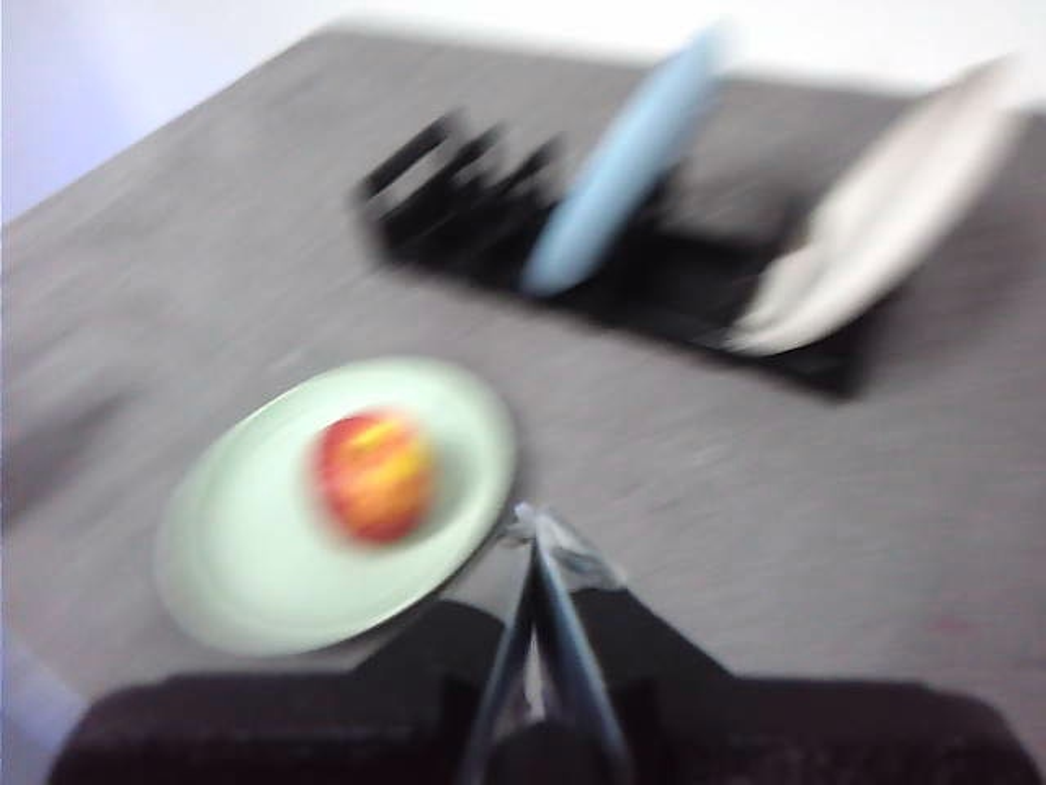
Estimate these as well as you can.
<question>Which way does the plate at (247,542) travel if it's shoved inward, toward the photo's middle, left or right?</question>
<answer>right</answer>
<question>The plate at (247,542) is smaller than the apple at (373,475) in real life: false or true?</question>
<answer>false</answer>
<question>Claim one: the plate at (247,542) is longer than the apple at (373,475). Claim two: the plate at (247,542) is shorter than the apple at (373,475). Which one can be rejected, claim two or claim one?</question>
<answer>claim two</answer>
